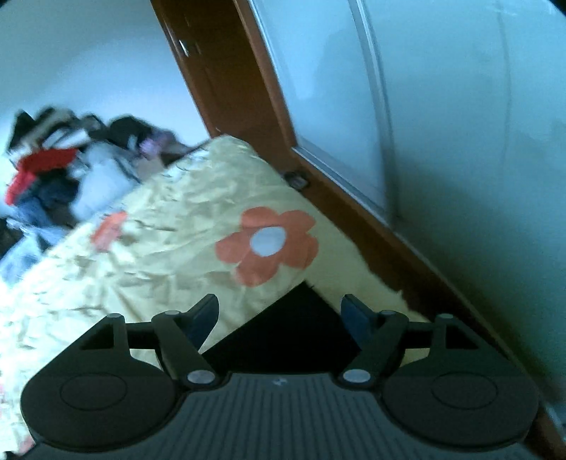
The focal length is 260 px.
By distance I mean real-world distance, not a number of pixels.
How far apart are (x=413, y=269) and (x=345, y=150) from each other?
1.375 feet

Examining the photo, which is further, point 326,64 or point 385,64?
point 326,64

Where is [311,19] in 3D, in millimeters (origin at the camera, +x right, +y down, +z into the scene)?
(81, -590, 534)

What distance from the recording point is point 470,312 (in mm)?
495

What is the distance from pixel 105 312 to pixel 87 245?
0.232 metres

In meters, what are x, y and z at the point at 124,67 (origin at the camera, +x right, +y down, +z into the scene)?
(-1.248, -1.356, 1.498)

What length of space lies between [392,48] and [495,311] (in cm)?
56.1

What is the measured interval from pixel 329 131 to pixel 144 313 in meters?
0.801

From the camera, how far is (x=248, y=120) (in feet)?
6.819

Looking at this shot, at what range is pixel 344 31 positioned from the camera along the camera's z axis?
0.451m

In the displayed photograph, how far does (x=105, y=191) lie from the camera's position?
4.735ft

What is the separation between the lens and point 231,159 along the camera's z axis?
42.5cm

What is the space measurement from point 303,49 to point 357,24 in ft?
1.114

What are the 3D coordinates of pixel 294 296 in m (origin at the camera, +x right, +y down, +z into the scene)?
(0.009, 0.045, 0.198)

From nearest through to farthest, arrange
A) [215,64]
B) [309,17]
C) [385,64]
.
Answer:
1. [385,64]
2. [309,17]
3. [215,64]

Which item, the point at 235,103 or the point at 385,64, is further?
the point at 235,103

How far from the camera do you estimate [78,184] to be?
139.6 centimetres

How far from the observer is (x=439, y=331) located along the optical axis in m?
0.072

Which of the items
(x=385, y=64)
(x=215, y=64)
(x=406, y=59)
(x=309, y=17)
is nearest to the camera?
(x=406, y=59)

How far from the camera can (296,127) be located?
1.141m

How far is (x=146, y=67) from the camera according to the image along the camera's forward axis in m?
1.582

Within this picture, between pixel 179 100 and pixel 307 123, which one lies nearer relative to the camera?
pixel 307 123

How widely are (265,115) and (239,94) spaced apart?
29.4 cm
